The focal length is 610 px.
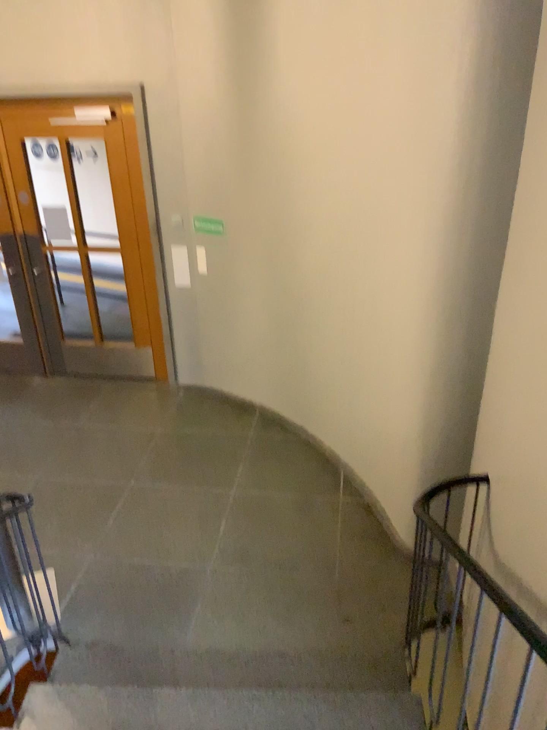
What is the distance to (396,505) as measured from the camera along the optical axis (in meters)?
3.54

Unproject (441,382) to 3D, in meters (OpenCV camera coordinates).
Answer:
(0.84, 0.12, 2.99)

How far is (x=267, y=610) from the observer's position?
3.23 m

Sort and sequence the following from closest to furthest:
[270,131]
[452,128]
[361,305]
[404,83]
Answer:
[452,128]
[404,83]
[361,305]
[270,131]

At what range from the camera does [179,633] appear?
122 inches

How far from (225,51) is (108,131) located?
118cm

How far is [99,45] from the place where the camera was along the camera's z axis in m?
4.23

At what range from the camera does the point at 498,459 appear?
2.55m

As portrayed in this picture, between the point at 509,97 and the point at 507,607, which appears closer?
the point at 507,607

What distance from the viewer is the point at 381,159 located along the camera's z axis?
121 inches

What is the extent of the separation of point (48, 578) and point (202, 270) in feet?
8.52

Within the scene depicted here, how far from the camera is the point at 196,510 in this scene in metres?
3.97

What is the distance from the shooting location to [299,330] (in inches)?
170

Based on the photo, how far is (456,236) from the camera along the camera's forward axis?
2695mm

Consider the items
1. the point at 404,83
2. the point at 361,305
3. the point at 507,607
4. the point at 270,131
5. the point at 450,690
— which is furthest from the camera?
the point at 270,131

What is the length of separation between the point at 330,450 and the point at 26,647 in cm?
235

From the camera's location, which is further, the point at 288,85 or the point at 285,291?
the point at 285,291

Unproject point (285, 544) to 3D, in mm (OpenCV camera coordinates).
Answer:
(77, 1141, 3684)

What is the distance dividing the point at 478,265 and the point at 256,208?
1979 mm

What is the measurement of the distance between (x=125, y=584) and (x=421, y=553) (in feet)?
5.66

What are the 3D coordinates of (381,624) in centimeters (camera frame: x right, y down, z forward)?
(57, 138, 313)

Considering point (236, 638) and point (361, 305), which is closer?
point (236, 638)

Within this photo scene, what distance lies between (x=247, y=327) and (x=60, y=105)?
2.17m
